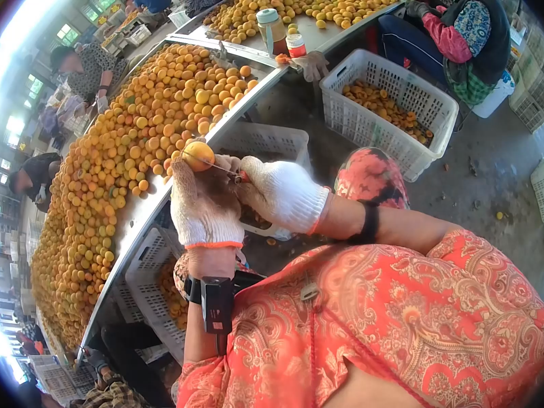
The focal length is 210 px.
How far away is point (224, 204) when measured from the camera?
0.265 meters

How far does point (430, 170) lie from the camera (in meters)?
0.750

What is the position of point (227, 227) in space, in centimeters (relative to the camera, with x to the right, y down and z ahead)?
(-5.2, 2.8, 24.0)

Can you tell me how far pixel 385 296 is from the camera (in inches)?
6.21

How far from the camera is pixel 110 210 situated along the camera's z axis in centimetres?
60.2

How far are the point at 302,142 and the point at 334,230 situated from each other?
18.31 inches

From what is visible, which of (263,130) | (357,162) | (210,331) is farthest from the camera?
(263,130)

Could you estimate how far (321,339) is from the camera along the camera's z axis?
6.77 inches

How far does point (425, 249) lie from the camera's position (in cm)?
22.2

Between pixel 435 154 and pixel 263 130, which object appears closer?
pixel 435 154

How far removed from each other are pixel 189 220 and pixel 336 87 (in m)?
0.845

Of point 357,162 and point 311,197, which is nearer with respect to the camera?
point 311,197

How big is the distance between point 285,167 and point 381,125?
58.5 centimetres

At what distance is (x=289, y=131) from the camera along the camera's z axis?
0.660m

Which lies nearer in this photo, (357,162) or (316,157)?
(357,162)

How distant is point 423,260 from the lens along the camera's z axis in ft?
0.546

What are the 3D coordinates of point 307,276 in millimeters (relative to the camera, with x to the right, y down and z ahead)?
(47, 97, 262)

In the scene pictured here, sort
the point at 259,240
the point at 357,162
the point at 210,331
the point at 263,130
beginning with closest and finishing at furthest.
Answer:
the point at 210,331, the point at 357,162, the point at 263,130, the point at 259,240

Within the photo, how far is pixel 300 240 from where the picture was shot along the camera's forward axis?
0.826m

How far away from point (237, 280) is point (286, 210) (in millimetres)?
278

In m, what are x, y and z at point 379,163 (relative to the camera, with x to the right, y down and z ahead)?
(0.200, -0.074, 0.347)

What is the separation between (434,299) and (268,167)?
0.742ft

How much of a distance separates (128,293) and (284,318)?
1.040m
